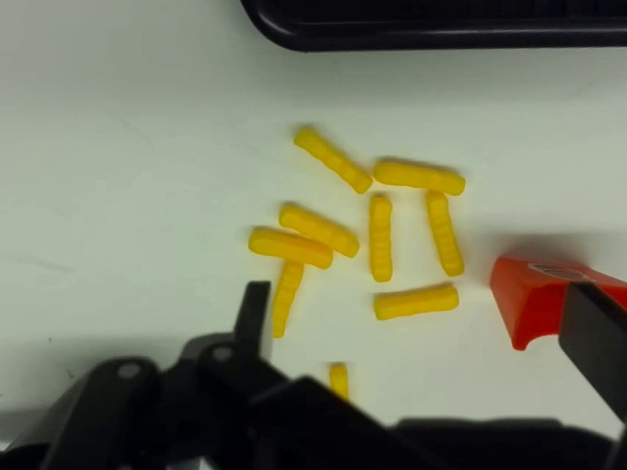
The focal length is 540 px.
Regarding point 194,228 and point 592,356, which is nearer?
point 592,356

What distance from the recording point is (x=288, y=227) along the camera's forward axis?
331mm

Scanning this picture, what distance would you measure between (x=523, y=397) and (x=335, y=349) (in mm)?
134

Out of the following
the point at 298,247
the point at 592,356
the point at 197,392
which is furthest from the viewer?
the point at 298,247

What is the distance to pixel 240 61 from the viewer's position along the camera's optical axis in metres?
0.310

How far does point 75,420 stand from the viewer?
0.095 metres

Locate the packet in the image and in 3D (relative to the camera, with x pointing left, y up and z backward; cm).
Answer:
(529, 303), at (-11.2, -3.5, -27.9)

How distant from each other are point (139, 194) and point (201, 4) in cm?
11.9

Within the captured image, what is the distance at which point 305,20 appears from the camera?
11.11 inches

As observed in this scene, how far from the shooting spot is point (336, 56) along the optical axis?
1.007 ft

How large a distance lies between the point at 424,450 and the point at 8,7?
0.338 m

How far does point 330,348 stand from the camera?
363mm

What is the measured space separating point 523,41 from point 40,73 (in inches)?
10.72

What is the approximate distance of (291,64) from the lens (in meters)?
0.309

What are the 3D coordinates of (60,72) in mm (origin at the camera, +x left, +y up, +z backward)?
(150, 96, -316)

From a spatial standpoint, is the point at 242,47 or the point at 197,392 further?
the point at 242,47

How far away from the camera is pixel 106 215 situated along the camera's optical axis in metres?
0.340

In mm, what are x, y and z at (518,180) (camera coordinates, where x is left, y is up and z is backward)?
(-124, 33, -326)
